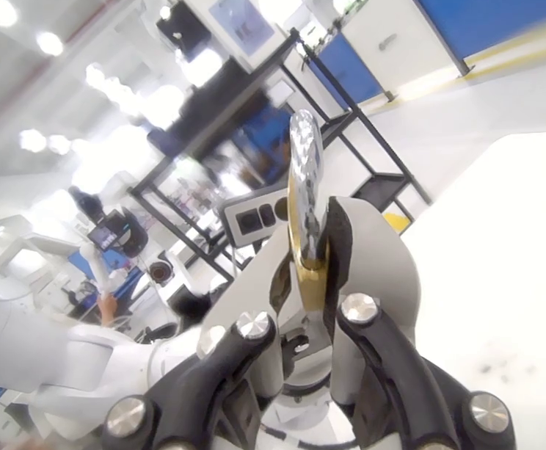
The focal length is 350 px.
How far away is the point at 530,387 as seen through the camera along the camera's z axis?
307 mm

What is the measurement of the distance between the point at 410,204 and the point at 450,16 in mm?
1810

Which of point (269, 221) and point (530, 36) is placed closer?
point (269, 221)

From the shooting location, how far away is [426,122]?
289.0 centimetres

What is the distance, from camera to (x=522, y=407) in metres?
0.300

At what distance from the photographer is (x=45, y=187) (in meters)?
5.047

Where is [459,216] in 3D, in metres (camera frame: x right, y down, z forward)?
(0.328, -0.014, 0.594)

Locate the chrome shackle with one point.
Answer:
(302, 176)

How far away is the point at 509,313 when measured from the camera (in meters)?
0.383

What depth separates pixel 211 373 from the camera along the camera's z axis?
0.078m

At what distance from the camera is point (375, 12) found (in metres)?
3.372

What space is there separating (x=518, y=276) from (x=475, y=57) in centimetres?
327.0

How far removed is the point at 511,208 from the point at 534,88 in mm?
2017

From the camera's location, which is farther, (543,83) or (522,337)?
(543,83)

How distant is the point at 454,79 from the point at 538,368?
3432mm

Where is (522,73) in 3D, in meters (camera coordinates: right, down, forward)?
(1.652, -1.015, 2.159)

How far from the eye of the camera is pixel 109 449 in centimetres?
6.8
